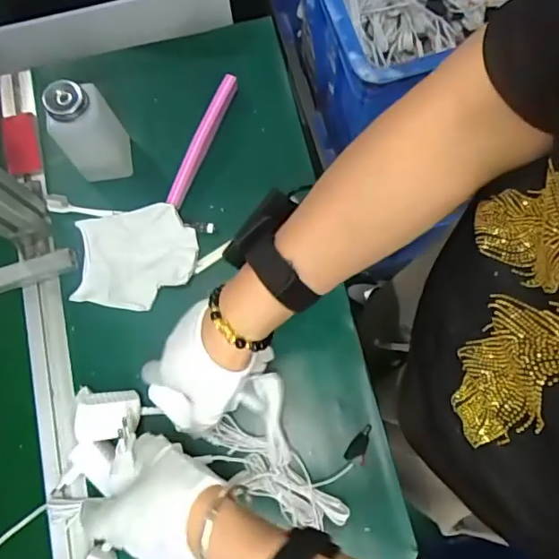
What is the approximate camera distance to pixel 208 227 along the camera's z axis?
1.781 ft

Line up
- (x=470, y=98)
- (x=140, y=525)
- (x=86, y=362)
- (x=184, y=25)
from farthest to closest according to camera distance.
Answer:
(x=184, y=25) > (x=86, y=362) > (x=140, y=525) > (x=470, y=98)

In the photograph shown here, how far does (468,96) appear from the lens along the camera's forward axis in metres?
0.286

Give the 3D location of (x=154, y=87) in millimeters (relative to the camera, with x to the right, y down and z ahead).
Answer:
(-148, -228, 593)

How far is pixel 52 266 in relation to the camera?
0.523 m

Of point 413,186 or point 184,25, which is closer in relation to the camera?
point 413,186

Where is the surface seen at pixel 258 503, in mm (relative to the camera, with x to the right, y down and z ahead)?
(-20, 212, 475)

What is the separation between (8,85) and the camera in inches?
23.50

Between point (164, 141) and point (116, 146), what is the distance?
9.9 centimetres

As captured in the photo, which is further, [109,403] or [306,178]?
[306,178]

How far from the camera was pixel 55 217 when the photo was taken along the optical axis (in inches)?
21.61

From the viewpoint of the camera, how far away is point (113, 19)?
66.2cm

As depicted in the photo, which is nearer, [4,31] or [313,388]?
[313,388]

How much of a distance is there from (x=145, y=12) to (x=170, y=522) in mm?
617

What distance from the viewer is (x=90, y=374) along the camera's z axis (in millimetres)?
525

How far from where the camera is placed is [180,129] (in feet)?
1.961

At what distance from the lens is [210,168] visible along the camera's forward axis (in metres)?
0.579

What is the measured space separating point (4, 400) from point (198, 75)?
42.8 cm

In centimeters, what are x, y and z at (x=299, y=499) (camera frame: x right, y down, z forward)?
(1.9, 20.7, 46.9)

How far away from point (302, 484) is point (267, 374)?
0.110 m

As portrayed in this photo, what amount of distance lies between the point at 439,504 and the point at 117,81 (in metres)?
0.581

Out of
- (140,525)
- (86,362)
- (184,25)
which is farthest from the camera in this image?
(184,25)

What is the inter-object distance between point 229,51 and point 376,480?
0.510m
